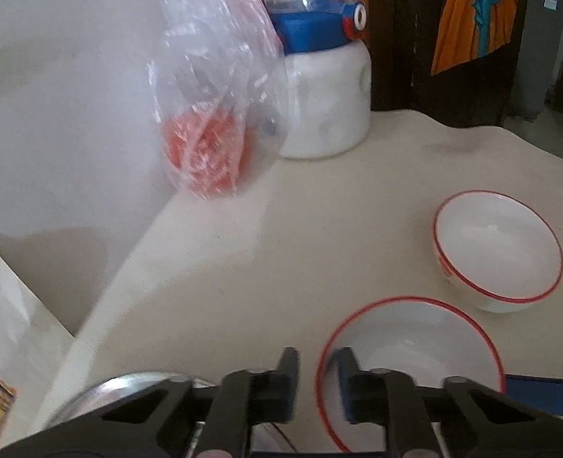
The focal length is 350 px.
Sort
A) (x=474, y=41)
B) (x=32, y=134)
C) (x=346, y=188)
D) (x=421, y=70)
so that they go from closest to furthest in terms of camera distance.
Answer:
(x=32, y=134), (x=346, y=188), (x=421, y=70), (x=474, y=41)

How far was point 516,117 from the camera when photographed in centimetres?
148.4

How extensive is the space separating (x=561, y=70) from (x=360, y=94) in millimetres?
2179

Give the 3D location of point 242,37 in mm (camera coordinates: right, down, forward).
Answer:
(-27, -121, 199)

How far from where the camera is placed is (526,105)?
4.675 ft

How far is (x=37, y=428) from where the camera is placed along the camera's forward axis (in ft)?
0.557

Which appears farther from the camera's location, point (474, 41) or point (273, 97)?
point (474, 41)

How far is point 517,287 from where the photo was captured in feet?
0.619

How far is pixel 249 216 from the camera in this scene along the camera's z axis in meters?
0.273

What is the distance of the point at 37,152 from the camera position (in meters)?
0.180

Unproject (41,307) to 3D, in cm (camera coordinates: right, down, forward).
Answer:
(-15.7, 4.4, 18.7)

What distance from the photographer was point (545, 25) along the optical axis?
109.0 cm

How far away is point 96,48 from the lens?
0.655 feet

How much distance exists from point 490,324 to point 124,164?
28.1cm

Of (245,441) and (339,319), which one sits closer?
(245,441)

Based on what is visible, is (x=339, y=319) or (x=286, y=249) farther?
(x=286, y=249)

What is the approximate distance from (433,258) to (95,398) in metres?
0.226

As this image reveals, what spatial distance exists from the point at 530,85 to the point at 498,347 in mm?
1793

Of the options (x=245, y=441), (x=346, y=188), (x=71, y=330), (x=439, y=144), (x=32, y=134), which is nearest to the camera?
(x=245, y=441)

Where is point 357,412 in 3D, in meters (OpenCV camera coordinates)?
(0.022, 0.054, 0.093)

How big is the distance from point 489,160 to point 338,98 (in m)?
0.152

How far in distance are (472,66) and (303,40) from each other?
732mm

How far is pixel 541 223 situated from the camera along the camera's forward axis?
188mm
